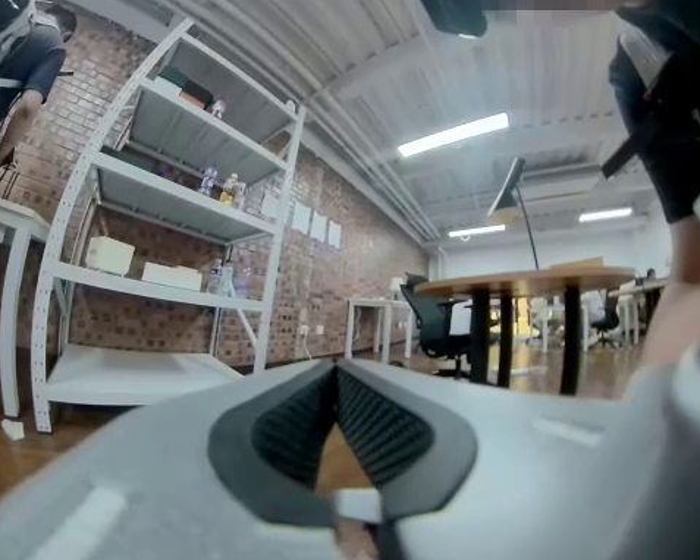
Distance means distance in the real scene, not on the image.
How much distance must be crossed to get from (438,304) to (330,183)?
178.7 centimetres

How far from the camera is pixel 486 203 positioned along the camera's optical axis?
3837 millimetres

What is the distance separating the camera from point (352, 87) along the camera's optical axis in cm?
165.0

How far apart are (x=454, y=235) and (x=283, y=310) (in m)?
4.02

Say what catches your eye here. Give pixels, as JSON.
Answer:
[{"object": "round table", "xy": [536, 285]}]

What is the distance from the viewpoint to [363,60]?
1.56m

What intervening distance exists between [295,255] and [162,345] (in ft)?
4.30

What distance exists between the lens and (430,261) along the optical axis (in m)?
5.43

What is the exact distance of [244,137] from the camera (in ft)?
2.94

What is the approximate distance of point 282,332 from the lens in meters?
1.85

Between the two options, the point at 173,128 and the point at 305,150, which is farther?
the point at 305,150

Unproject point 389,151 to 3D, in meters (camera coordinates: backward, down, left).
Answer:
(-2.742, -1.744, -0.586)

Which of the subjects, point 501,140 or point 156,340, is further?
point 501,140

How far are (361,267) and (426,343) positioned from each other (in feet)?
4.85

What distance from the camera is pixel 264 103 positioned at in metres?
1.06

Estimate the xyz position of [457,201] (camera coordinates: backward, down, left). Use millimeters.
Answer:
(-4021, -1480, -2130)

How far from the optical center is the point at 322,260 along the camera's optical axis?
7.570 feet

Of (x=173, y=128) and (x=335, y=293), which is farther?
(x=335, y=293)
